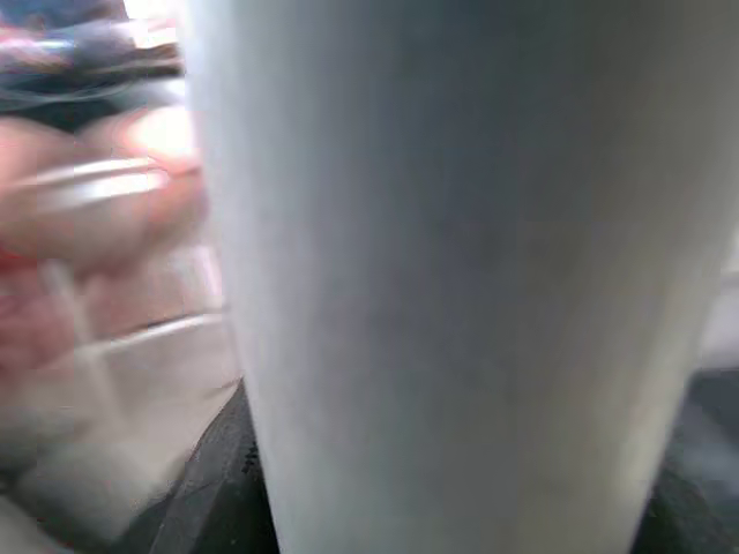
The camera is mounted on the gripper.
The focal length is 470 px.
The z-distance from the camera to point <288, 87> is 4.0cm.
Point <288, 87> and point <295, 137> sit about 0.4cm from each other.
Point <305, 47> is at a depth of 3.8cm.
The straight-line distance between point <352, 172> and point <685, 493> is 6.2cm.
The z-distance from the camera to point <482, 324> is 4.6cm.
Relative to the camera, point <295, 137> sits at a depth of 4.2cm.
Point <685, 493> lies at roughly 6.2cm from the camera.
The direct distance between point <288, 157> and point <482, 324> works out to 2.5cm.
